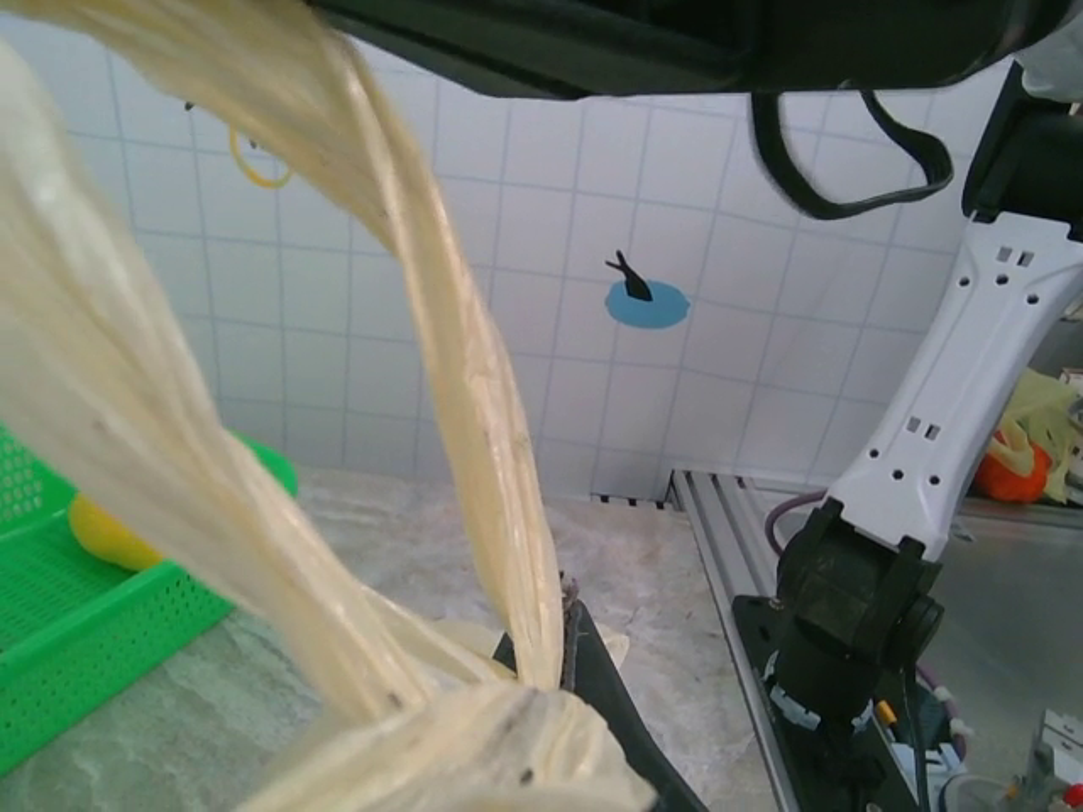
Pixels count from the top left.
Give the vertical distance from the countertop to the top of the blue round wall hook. 0.205 m.
